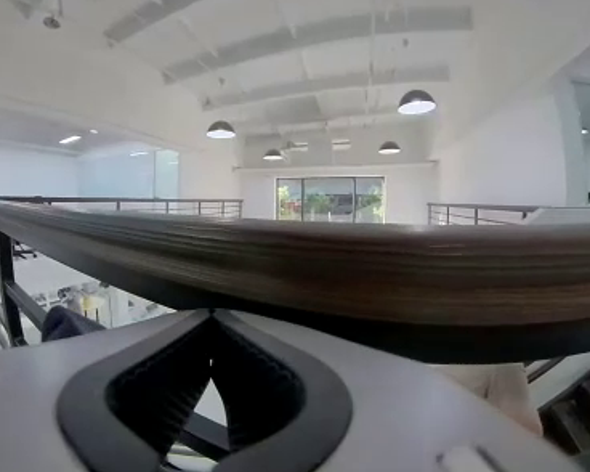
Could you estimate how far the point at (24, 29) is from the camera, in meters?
0.970 meters.
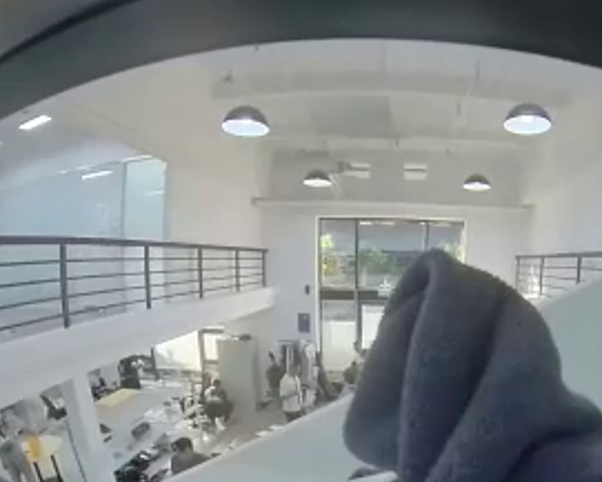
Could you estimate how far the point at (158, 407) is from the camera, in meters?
4.207 meters.
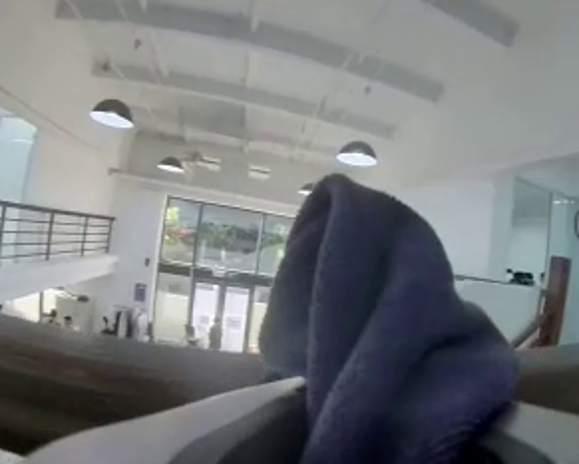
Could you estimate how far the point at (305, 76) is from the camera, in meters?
3.640 meters.
